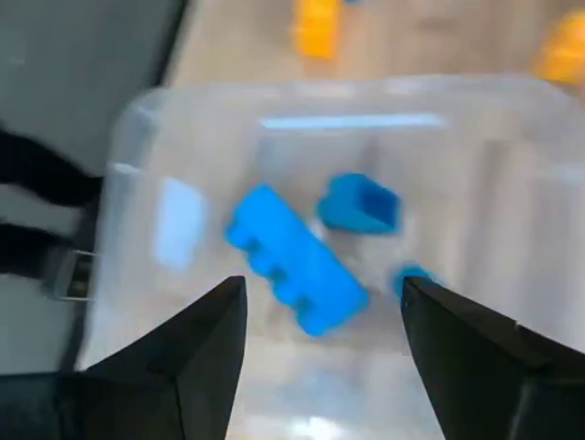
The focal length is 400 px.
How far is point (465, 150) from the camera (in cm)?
36.0
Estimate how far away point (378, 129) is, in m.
0.377
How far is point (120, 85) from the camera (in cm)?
141.5
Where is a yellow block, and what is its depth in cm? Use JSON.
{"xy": [575, 48], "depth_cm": 31.6}
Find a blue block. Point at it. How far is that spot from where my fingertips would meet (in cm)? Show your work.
Where the fingertips would meet: pixel (329, 291), depth ≈ 10.9 cm
Blue block: pixel (317, 288), depth ≈ 31.6 cm
Ahead = object depth - fingertip depth = 31.6 - 10.9 = 20.7 cm
Right of the fingertips ≈ 1.1 cm
Down from the fingertips ≈ 3.3 cm
Straight-line distance = √(ahead² + right² + down²) = √(20.7² + 1.1² + 3.3²) = 21.0 cm
